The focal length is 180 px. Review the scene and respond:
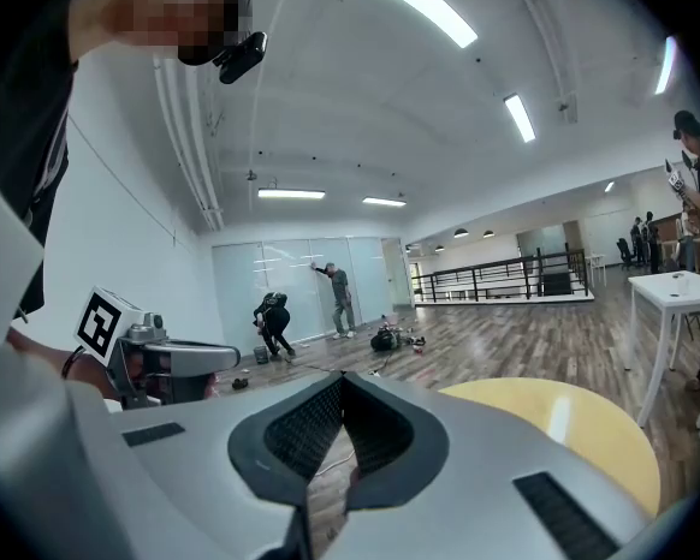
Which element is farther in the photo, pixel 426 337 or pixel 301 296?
pixel 301 296

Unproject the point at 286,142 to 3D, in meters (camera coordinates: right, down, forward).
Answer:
(-1.075, -2.410, 2.635)

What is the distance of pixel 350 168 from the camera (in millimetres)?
3712

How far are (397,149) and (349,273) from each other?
3.060 metres

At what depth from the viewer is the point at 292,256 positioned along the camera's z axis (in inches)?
158.05

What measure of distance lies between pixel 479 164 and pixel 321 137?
3.607 metres

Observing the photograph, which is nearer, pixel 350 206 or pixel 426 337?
pixel 426 337

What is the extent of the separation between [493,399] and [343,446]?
110.9cm

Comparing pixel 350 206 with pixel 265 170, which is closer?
pixel 265 170

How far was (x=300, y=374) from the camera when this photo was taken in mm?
2250

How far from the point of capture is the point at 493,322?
264.4 cm

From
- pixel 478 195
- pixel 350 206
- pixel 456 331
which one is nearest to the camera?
pixel 456 331

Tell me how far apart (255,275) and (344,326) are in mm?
2281

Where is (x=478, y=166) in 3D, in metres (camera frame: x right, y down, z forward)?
(3.044, -2.697, 3.427)

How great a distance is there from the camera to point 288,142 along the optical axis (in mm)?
2649

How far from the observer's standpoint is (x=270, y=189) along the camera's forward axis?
8.833 ft

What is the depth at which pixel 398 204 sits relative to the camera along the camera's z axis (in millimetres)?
4152

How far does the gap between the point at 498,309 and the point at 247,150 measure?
18.786ft

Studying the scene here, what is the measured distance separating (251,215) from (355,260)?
2.772 metres

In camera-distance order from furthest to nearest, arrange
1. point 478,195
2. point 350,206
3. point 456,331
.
1. point 350,206
2. point 478,195
3. point 456,331

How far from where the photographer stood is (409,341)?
270.9cm

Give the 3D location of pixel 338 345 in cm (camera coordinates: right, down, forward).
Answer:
(-20.8, 121.9, 324.9)

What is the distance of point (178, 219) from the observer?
215.3 centimetres
